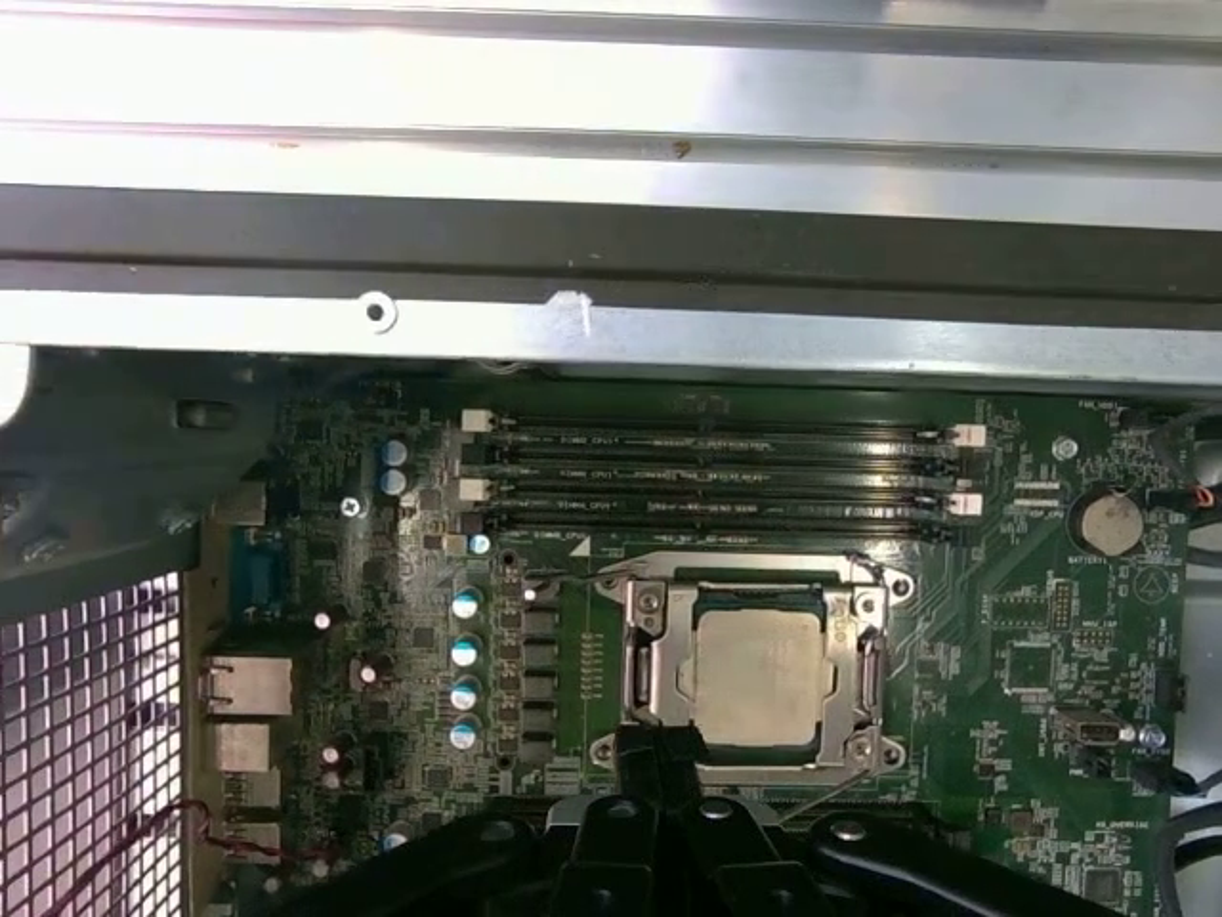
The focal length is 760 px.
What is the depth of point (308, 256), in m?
0.089
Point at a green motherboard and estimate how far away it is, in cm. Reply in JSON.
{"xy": [478, 533], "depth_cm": 22.5}
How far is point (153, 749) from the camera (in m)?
0.193
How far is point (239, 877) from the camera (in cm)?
23.4
